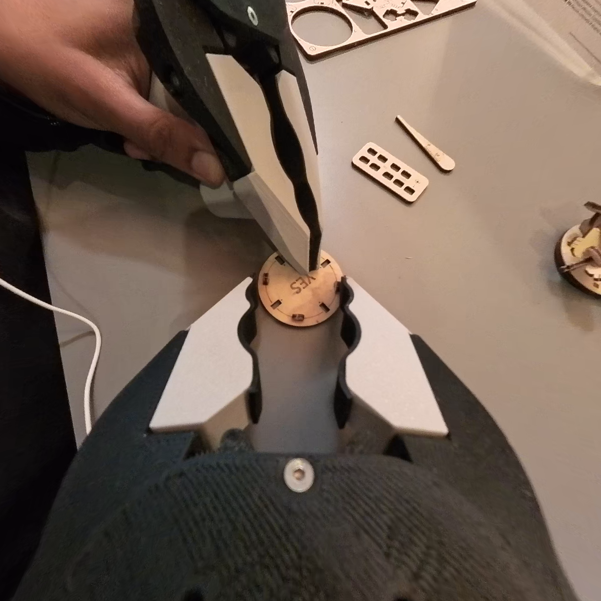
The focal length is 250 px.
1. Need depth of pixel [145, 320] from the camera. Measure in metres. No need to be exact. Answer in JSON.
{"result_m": 0.15}
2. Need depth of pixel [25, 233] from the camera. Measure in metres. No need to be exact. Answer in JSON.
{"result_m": 0.15}
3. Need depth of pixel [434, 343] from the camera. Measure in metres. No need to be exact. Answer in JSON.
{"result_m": 0.15}
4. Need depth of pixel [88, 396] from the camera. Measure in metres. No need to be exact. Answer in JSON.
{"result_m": 0.13}
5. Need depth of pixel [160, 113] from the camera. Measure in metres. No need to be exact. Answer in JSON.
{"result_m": 0.12}
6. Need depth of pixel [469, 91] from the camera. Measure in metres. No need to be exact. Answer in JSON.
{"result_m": 0.21}
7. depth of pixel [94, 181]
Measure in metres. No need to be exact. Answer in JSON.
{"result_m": 0.17}
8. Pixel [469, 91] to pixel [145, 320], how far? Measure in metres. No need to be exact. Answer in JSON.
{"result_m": 0.30}
